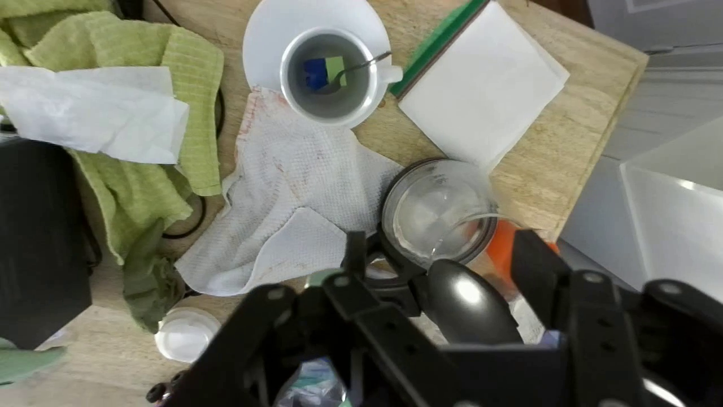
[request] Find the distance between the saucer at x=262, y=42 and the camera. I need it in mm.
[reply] 475 millimeters
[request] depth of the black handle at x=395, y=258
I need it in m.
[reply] 0.465 meters
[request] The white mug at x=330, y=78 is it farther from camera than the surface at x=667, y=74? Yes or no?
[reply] no
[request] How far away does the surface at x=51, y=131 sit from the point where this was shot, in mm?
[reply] 399 millimeters
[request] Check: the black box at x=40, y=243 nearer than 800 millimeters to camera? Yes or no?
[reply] yes
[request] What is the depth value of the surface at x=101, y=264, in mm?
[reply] 544 millimeters
